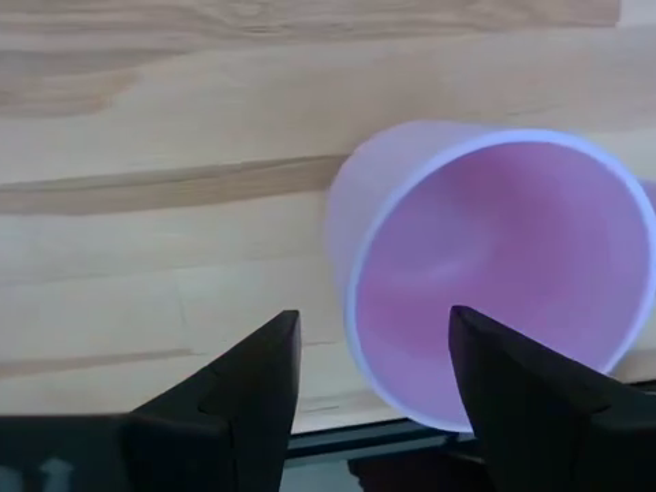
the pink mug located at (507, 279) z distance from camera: 0.186 m.
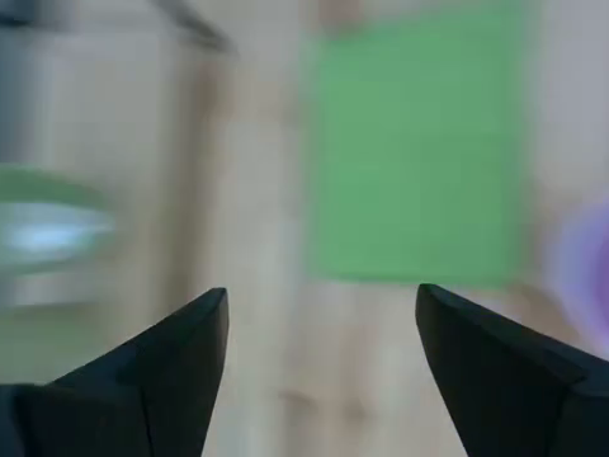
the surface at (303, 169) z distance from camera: 0.347 m.
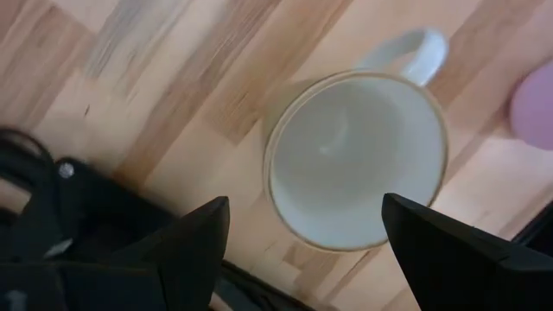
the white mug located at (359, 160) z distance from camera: 0.259 m.
